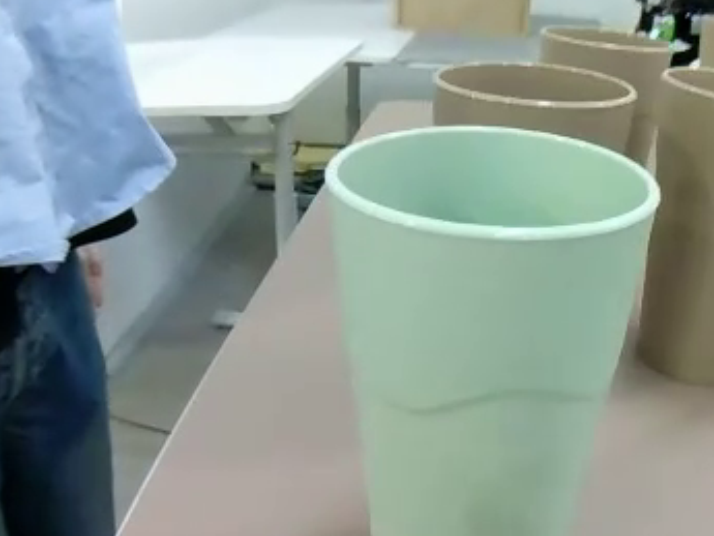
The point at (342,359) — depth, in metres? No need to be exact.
0.41

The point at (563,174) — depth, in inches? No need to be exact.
9

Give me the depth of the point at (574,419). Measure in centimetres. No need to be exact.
19

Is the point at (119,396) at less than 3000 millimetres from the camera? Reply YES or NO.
YES

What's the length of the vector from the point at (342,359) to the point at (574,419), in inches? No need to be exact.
9

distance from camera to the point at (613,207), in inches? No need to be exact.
8

